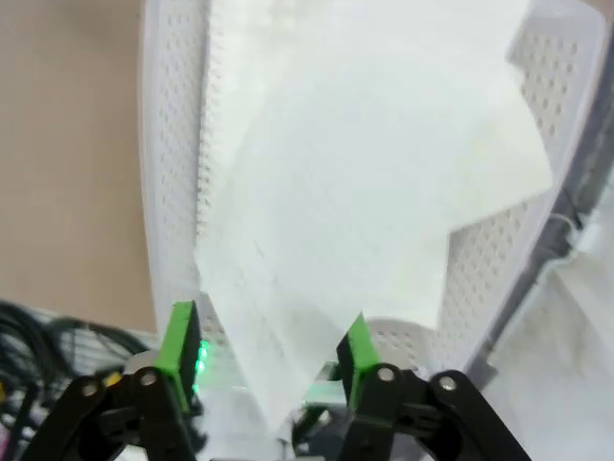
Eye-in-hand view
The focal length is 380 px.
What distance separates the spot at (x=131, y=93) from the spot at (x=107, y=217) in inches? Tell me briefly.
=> roughly 3.9 inches
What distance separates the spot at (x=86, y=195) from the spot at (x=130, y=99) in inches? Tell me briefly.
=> roughly 3.4 inches
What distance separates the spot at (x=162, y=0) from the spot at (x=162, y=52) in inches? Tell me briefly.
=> roughly 1.0 inches
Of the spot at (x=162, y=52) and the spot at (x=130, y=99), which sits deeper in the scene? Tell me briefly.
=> The spot at (x=130, y=99) is further away.
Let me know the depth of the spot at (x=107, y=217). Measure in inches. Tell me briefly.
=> That's 10.5 inches.
